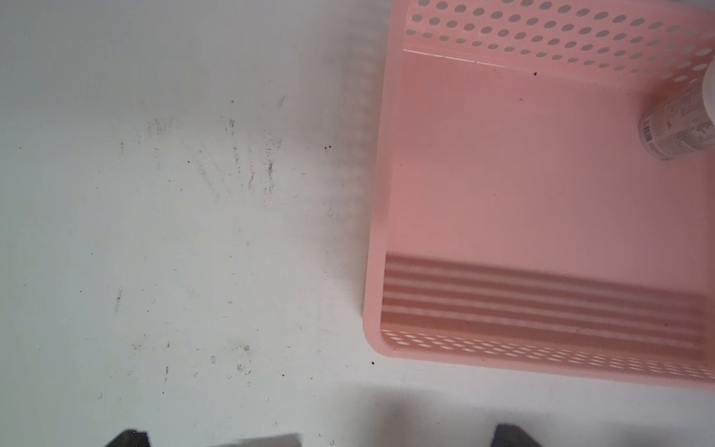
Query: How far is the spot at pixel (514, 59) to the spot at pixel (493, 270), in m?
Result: Estimated: 0.179 m.
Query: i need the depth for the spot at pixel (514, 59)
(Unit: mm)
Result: It's roughly 346 mm from the lens.
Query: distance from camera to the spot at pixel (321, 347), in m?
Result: 0.289 m.
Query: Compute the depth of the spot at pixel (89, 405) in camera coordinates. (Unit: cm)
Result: Maybe 25.2 cm.
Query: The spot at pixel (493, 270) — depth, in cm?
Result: 32.2 cm or so.
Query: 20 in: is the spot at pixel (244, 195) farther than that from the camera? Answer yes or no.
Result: No
